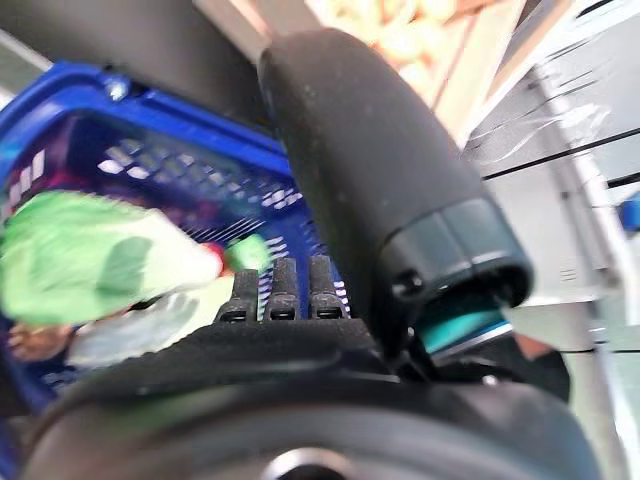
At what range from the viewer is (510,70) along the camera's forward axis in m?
0.395

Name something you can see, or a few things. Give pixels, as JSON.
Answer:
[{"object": "cabbage", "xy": [101, 262]}]
